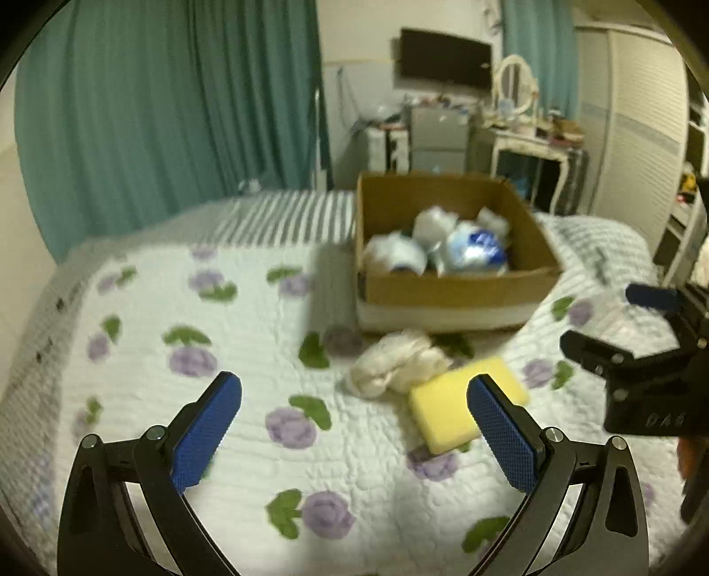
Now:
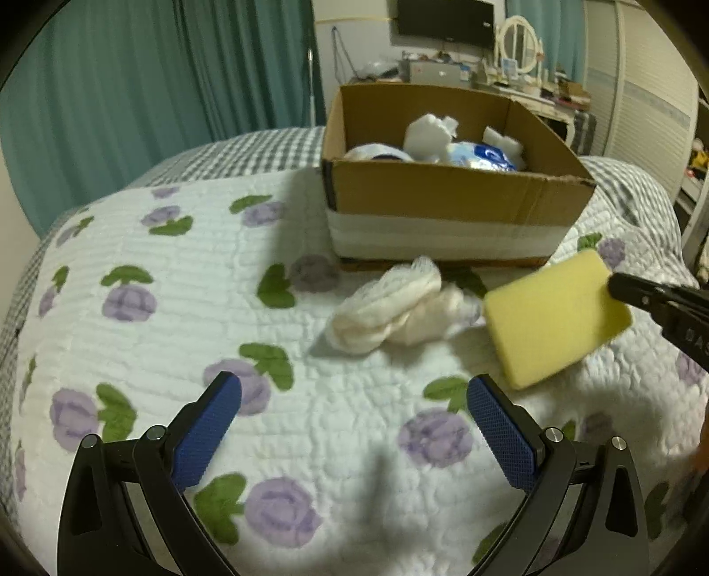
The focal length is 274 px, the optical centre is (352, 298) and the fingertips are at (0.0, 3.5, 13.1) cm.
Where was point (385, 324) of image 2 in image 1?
[385, 373]
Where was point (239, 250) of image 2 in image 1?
[280, 318]
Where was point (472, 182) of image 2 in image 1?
[464, 285]
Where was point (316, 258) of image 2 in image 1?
[342, 329]
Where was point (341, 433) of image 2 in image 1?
[368, 459]
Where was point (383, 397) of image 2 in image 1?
[395, 434]
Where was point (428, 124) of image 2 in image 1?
[433, 222]
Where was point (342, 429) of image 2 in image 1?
[368, 456]
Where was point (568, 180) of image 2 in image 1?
[537, 273]
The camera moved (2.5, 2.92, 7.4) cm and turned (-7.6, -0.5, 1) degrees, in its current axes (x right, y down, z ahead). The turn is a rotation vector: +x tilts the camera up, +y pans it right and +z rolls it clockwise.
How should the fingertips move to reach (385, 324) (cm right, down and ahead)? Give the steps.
In image 1: (385, 373)
Lens distortion: too large to triangulate
Depth by eye ≈ 17.7 cm
Right of the camera = (x − centre x) × depth / focal length = (385 − 352) × 17.7 / 274 = 2.1 cm
Down from the camera = (y − centre y) × depth / focal length = (324 − 298) × 17.7 / 274 = 1.7 cm
Offset = (right, down, depth) − fingertips = (2.1, 1.7, 17.7) − (0.0, 3.5, 13.1) = (2.1, -1.8, 4.6) cm
Is that point where the fingertips would close? no
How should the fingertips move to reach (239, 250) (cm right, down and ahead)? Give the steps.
In image 1: (280, 318)
Lens distortion: too large to triangulate
Depth by eye ≈ 24.1 cm
Right of the camera ≈ -10.6 cm
Down from the camera ≈ -4.6 cm
Offset = (right, down, depth) − fingertips = (-10.6, -4.6, 24.1) − (0.0, 3.5, 13.1) = (-10.6, -8.1, 11.0) cm
Is that point where the fingertips would close? no
